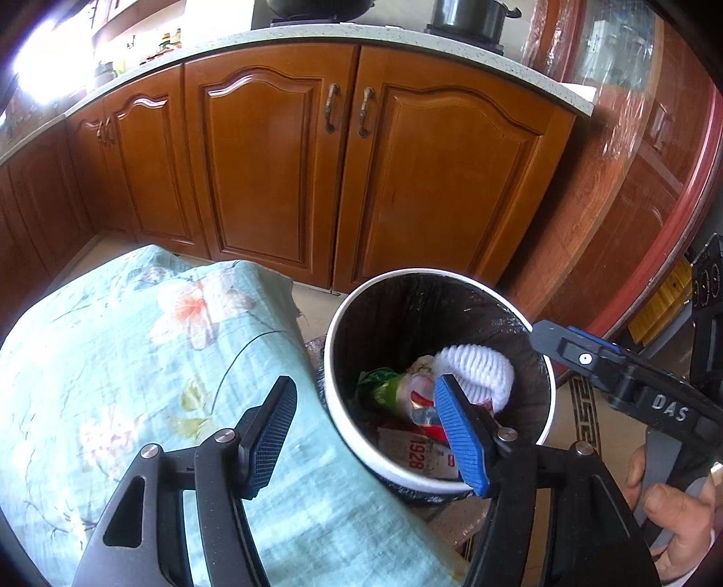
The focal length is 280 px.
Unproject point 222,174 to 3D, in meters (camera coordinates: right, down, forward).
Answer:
(-0.367, -0.349, 0.603)

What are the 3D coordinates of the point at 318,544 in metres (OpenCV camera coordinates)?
(-0.027, 0.138, 0.121)

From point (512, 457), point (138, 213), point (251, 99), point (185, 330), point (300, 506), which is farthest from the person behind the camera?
point (138, 213)

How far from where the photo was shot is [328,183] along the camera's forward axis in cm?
58.0

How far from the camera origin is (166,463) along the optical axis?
0.062 meters

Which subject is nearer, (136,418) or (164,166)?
(136,418)

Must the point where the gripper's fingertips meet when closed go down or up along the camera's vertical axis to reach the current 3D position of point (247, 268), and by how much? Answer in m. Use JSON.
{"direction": "up", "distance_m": 0.079}

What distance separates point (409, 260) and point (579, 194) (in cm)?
45.7

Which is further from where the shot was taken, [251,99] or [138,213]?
[138,213]

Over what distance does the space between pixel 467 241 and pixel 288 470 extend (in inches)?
23.70

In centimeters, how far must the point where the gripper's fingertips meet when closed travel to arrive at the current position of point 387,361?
18.0

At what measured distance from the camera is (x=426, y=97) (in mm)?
401

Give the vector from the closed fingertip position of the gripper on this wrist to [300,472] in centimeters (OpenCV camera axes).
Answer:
(-4.0, 6.7, 2.1)

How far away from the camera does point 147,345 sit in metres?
0.190

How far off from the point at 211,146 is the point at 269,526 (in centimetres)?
75.7

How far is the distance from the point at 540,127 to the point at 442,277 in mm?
430

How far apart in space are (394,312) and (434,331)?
1.96 inches

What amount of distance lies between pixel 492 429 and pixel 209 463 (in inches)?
3.47

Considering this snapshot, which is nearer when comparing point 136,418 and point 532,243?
point 136,418

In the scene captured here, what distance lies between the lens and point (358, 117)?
458 mm

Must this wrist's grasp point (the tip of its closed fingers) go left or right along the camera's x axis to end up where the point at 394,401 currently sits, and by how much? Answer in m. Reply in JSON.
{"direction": "right", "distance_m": 0.025}

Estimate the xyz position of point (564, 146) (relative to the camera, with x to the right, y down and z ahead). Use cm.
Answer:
(39.8, -32.4, 38.5)

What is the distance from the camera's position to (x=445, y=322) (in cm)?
27.6

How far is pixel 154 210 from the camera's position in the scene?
729 mm

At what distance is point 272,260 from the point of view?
0.797m

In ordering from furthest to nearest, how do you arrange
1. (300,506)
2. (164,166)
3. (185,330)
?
(164,166)
(185,330)
(300,506)

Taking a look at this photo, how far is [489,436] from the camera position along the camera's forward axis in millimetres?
77
